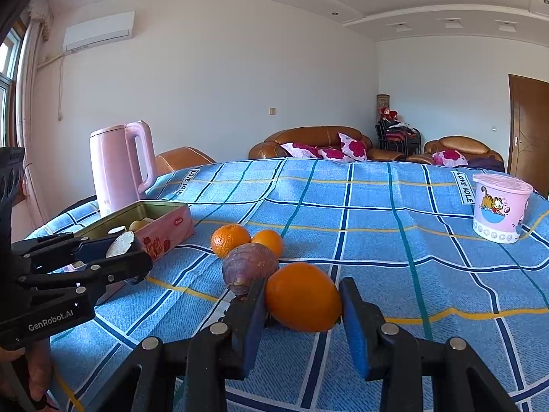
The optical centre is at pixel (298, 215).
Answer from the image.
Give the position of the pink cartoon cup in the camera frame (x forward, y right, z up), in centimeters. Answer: (22.6, 26.6, 3.2)
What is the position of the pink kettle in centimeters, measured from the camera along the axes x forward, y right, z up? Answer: (40.9, -42.1, 10.7)
